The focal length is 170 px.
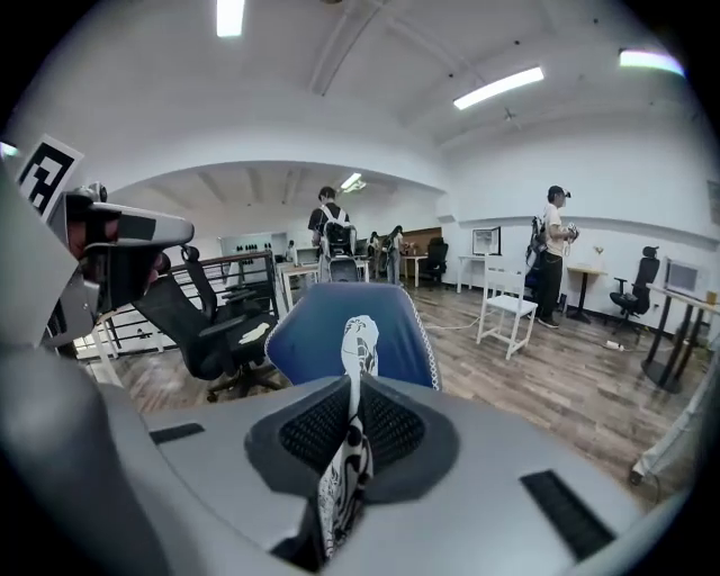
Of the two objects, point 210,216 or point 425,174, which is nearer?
point 425,174

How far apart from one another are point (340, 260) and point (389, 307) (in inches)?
52.64

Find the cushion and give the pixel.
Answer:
[357, 339]

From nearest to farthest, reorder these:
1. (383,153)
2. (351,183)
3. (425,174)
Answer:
(383,153), (425,174), (351,183)

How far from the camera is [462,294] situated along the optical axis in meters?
2.927

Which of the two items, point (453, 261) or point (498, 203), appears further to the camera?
point (453, 261)

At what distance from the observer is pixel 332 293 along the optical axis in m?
0.416

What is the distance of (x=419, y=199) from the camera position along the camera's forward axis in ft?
12.396

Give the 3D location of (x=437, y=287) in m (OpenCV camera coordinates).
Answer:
(1.684, -0.055, 3.573)

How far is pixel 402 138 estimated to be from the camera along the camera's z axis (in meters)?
2.250

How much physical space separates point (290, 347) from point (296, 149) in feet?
7.555

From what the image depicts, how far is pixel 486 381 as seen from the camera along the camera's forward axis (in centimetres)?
91.8

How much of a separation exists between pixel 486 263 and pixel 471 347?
752 mm

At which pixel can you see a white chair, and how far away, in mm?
(507, 309), 1099 mm

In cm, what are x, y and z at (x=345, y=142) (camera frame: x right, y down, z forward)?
(-21.0, -202.0, 187.6)

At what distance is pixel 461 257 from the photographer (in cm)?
278.8

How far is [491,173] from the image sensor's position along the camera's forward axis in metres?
2.203

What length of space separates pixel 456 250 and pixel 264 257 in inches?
137.99

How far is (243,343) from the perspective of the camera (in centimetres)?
74.8
